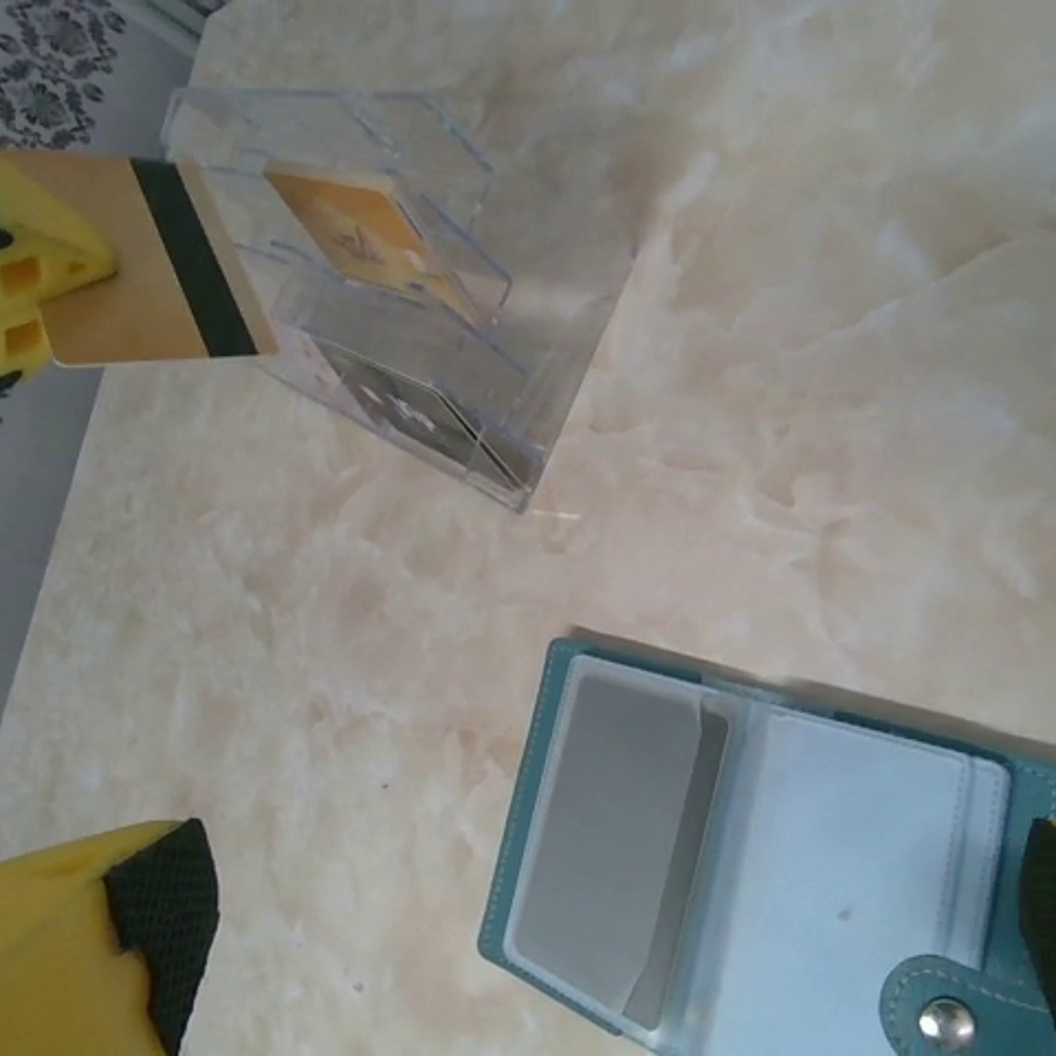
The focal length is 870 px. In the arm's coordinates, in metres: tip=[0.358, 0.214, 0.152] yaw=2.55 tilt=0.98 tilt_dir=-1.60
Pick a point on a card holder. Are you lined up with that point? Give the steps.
Card holder: at (856, 848)
Where the gripper would land if lowered straight down: (986, 844)
Offset right in the picture ≈ -0.030 m
Offset up in the picture ≈ -0.001 m
Picture right, in the arm's axes = (cos(yaw), sin(yaw)) = (cos(2.55), sin(2.55)) = (-0.830, 0.558)
Picture up, in the arm's axes = (-sin(yaw), cos(yaw)) = (-0.558, -0.830)
Move = offset right * picture right + offset up * picture up = -0.030 * (-0.830, 0.558) + (-0.001) * (-0.558, -0.830) = (0.025, -0.016) m
New position = tip + move = (0.358, 0.214) + (0.025, -0.016) = (0.383, 0.198) m
Distance to move = sqrt(0.025^2 + (-0.016)^2) = 0.030 m
Lined up (within 0.02 m)? 0.030 >= 0.02, so no
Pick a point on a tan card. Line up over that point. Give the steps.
Tan card: at (119, 298)
Where the gripper would land if lowered straight down: (986, 844)
Offset right in the picture ≈ -0.147 m
Offset up in the picture ≈ 0.129 m
Picture right, in the arm's axes = (cos(yaw), sin(yaw)) = (cos(2.55), sin(2.55)) = (-0.830, 0.558)
Picture up, in the arm's axes = (-sin(yaw), cos(yaw)) = (-0.558, -0.830)
Move = offset right * picture right + offset up * picture up = -0.147 * (-0.830, 0.558) + 0.129 * (-0.558, -0.830) = (0.050, -0.189) m
New position = tip + move = (0.358, 0.214) + (0.050, -0.189) = (0.408, 0.025) m
Distance to move = sqrt(0.050^2 + (-0.189)^2) = 0.196 m
Lined up already (within 0.02 m)? 0.196 >= 0.02, so no
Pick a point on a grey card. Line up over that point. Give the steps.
Grey card: at (603, 826)
Where the gripper would land if lowered straight down: (986, 844)
Offset right in the picture ≈ -0.107 m
Offset up in the picture ≈ 0.005 m
Picture right, in the arm's axes = (cos(yaw), sin(yaw)) = (cos(2.55), sin(2.55)) = (-0.830, 0.558)
Picture up, in the arm's axes = (-sin(yaw), cos(yaw)) = (-0.558, -0.830)
Move = offset right * picture right + offset up * picture up = -0.107 * (-0.830, 0.558) + 0.005 * (-0.558, -0.830) = (0.086, -0.064) m
New position = tip + move = (0.358, 0.214) + (0.086, -0.064) = (0.444, 0.150) m
Distance to move = sqrt(0.086^2 + (-0.064)^2) = 0.107 m
Lined up already (within 0.02 m)? 0.107 >= 0.02, so no
